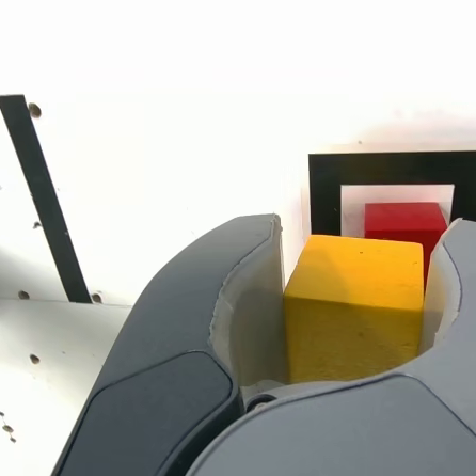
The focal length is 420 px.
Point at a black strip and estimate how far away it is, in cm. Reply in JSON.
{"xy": [14, 106], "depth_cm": 25.4}
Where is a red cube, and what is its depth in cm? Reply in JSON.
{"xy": [419, 223], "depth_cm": 20.8}
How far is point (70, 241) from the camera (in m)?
0.293
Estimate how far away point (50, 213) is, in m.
0.285
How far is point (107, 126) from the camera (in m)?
0.249
